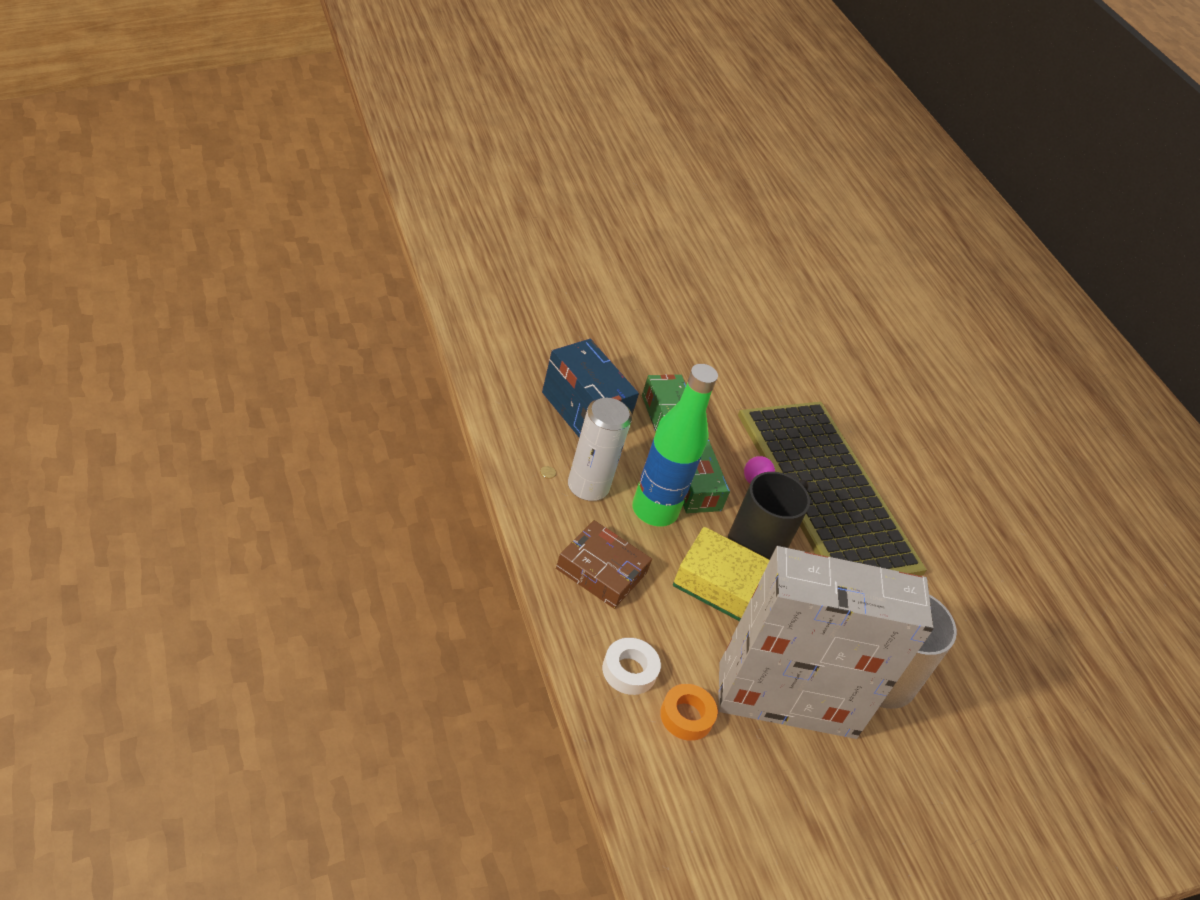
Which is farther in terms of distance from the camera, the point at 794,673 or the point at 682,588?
the point at 682,588

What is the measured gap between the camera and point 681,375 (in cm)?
159.6

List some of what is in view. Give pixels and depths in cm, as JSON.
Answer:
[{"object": "can", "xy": [599, 448], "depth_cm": 138.7}, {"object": "sponge", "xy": [720, 573], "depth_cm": 136.7}]

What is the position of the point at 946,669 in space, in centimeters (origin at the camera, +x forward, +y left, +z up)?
(139.1, -40.7, -25.8)

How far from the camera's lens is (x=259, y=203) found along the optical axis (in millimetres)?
3108

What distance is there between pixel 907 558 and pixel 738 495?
22.4 centimetres

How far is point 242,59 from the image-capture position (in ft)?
11.605

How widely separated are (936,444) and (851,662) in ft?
1.845

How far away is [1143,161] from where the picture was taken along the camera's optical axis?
1881 mm

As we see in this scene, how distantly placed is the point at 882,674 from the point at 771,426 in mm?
471

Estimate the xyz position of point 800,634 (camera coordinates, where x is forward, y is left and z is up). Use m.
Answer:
(1.174, -0.199, -0.183)

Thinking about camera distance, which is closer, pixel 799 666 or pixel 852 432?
pixel 799 666

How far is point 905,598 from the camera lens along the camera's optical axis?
1167 mm

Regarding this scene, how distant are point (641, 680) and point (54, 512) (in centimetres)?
153.0

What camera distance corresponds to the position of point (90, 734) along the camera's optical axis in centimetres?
202.0

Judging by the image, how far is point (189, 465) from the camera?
8.080ft

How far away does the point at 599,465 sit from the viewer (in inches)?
55.41

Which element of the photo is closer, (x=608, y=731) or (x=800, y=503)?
(x=608, y=731)
